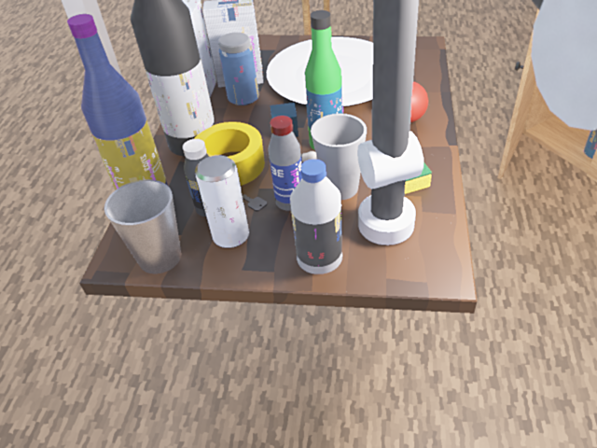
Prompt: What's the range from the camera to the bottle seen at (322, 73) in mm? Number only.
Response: 850

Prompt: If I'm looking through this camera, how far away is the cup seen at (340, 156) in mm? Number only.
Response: 793

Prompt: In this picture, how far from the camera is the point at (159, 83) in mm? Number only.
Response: 874

